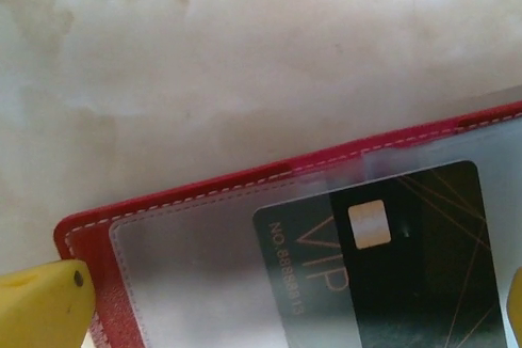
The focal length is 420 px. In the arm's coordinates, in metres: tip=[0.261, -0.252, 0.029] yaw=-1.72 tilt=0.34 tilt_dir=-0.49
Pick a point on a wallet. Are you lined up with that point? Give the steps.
Wallet: at (358, 261)
Spot straight below the gripper: (296, 266)
Error right in the image ≈ 0.015 m
Error up in the image ≈ 0.001 m
Image right, in the arm's axes = (cos(yaw), sin(yaw)) = (cos(-1.72), sin(-1.72)) = (-0.149, -0.989)
Image up, in the arm's axes = (-sin(yaw), cos(yaw)) = (0.989, -0.149)
Move = error right · image right + error up · image up = 0.015 · (-0.149, -0.989) + 0.001 · (0.989, -0.149) = (-0.001, -0.015) m
Goal = tip + move = (0.261, -0.252) + (-0.001, -0.015) = (0.260, -0.267) m
Distance to move = √((-0.001)² + (-0.015)²) = 0.015 m
Lined up (within 0.02 m)? 0.015 < 0.02, so yes
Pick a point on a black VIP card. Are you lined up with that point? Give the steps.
Black VIP card: at (381, 269)
Spot straight below the gripper: (296, 266)
Error right in the image ≈ 0.021 m
Error up in the image ≈ -0.001 m
Image right, in the arm's axes = (cos(yaw), sin(yaw)) = (cos(-1.72), sin(-1.72)) = (-0.149, -0.989)
Image up, in the arm's axes = (-sin(yaw), cos(yaw)) = (0.989, -0.149)
Move = error right · image right + error up · image up = 0.021 · (-0.149, -0.989) + (-0.001) · (0.989, -0.149) = (-0.004, -0.021) m
Goal = tip + move = (0.261, -0.252) + (-0.004, -0.021) = (0.257, -0.273) m
Distance to move = √((-0.004)² + (-0.021)²) = 0.021 m
Lined up (within 0.02 m)? 0.021 ≥ 0.02, so no
